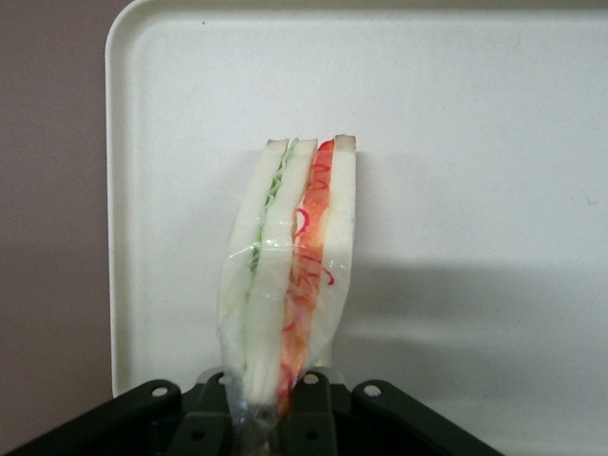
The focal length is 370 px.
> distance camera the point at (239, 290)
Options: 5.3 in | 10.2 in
5.3 in
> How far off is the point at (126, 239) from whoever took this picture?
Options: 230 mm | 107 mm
230 mm
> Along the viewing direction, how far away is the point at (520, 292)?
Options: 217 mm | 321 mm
217 mm
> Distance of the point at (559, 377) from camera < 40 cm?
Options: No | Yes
Yes
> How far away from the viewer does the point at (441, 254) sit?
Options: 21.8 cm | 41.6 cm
21.8 cm
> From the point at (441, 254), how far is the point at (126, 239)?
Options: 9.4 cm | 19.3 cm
19.3 cm
